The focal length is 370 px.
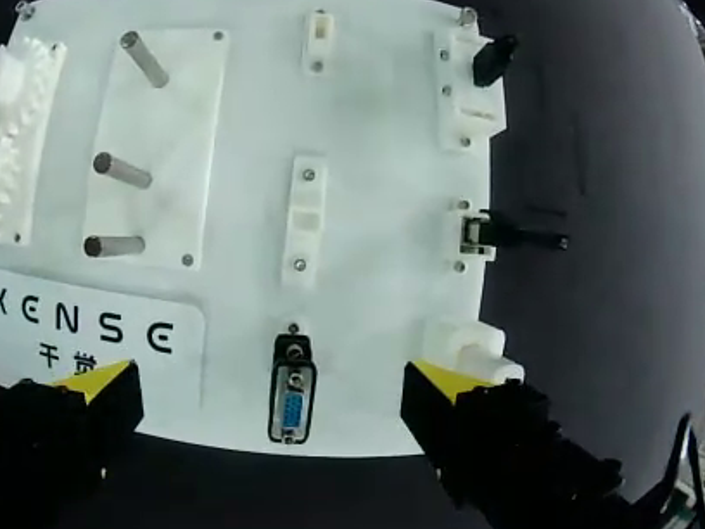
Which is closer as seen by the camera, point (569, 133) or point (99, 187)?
point (99, 187)

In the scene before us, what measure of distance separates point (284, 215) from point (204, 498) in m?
0.170

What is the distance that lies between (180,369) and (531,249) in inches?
7.84

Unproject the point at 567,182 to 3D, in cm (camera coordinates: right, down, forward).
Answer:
(14.0, -4.8, 20.1)

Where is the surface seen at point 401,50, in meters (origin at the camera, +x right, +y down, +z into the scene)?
(0.030, -0.110, 0.167)

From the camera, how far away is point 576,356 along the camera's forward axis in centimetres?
21.2

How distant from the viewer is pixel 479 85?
0.152 m

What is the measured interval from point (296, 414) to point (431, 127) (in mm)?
144

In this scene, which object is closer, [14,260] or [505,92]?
[14,260]

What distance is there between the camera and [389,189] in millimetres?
170

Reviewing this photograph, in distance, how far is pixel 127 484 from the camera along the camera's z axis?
160 mm

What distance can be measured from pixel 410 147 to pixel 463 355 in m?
0.099

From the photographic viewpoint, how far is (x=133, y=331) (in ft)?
0.491

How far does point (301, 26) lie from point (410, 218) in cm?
11.2

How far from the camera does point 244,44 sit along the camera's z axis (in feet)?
0.498

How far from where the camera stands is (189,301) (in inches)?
6.14

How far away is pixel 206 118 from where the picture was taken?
0.146 m

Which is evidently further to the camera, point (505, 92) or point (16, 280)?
point (505, 92)

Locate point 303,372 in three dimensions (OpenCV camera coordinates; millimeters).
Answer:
(-17, 39, 126)

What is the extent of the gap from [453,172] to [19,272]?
23.6cm

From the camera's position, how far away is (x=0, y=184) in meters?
0.117
